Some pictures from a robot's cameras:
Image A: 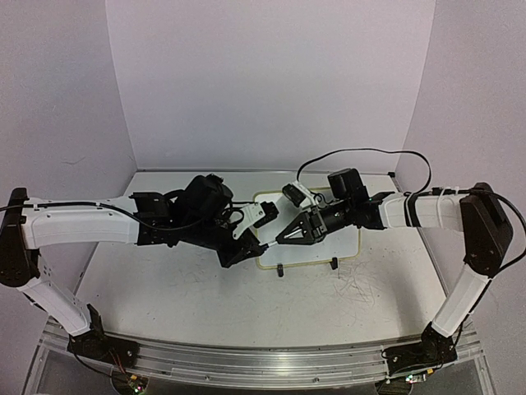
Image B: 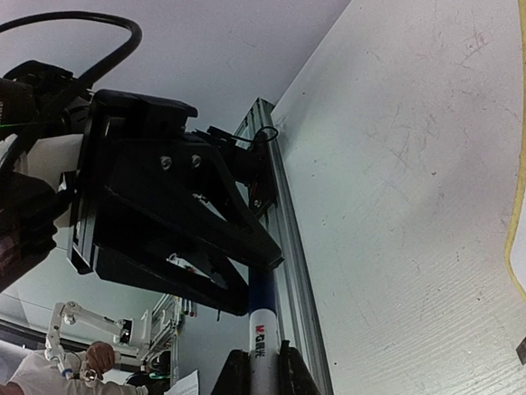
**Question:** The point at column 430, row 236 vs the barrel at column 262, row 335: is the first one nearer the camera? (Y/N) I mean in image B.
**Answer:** N.

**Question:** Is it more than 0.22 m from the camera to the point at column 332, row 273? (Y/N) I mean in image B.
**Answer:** Y.

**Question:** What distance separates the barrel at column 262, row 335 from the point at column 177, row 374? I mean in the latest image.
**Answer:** 0.750 m.

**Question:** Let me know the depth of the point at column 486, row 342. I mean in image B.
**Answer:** 0.173 m.

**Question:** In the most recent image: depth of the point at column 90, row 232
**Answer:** 0.133 m.

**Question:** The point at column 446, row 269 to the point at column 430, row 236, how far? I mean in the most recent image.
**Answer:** 0.037 m.

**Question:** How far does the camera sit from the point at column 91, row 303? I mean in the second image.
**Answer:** 1.836 m.

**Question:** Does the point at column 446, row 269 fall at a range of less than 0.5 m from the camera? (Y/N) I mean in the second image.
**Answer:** Y.

